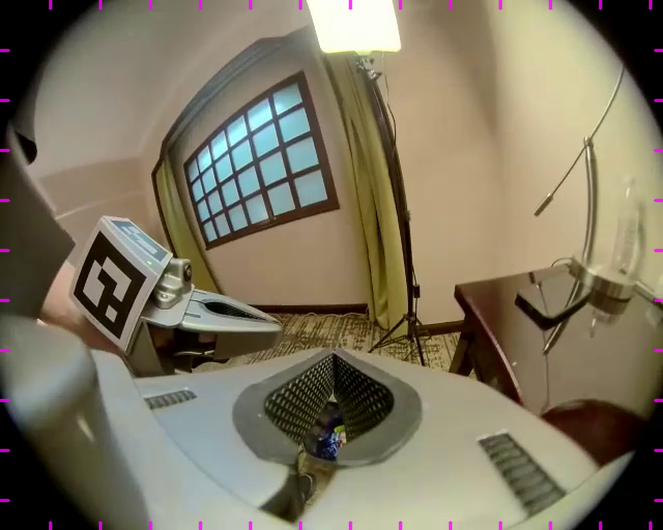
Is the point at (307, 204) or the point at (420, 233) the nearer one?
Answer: the point at (420, 233)
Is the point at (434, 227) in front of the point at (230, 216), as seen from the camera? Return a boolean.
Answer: true
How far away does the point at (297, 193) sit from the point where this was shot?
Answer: 111.2 cm
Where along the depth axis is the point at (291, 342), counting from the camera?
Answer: 121.6 cm
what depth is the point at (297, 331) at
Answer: 131.9 cm
